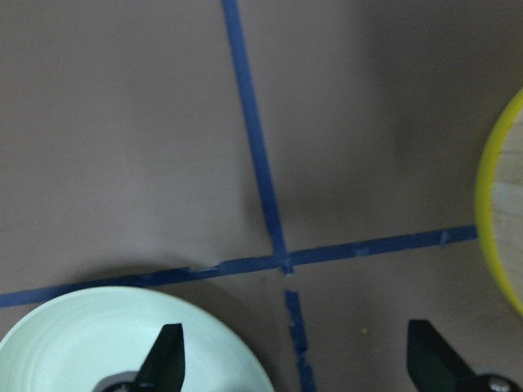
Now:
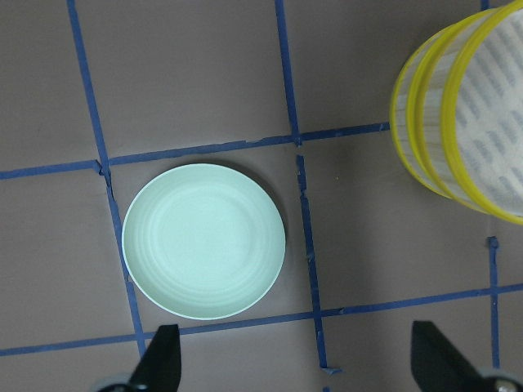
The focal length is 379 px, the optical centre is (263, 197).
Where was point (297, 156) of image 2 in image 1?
[287, 293]
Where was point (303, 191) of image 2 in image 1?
[302, 354]
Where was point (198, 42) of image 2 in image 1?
[94, 98]
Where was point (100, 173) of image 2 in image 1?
out of view
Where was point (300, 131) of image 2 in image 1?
[289, 249]
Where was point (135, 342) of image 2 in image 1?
out of view
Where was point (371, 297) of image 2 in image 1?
out of view
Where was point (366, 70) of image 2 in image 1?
[411, 131]
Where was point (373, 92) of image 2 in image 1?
[427, 171]
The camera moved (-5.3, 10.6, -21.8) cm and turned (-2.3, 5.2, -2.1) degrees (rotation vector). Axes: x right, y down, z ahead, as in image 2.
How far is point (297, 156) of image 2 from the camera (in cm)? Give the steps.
Match in image 1: (287, 293)
Lens distortion: small
Without the rotation = (287, 293) rotated by (2.3, -5.2, 2.1) degrees = (249, 277)
Parallax in y = 277 - 156 = 121 px
Pixels from centre = 277 - 197 = 80 px
Depth = (focal length * move down - pixels from centre * move ahead) / parallax = (379 * 10.6 - 80 * (-21.8)) / 121 = (4017.4 - (-1744)) / 121 = 5761.4 / 121 = 47.6 cm
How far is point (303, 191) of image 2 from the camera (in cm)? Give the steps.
Match in image 1: (302, 354)
Lens distortion: small
Without the rotation = (302, 354) rotated by (2.3, -5.2, 2.1) degrees = (262, 336)
Parallax in y = 336 - 191 = 145 px
Pixels from centre = 336 - 197 = 139 px
Depth = (focal length * move down - pixels from centre * move ahead) / parallax = (379 * 10.6 - 139 * (-21.8)) / 145 = (4017.4 - (-3030.2)) / 145 = 7047.6 / 145 = 48.6 cm
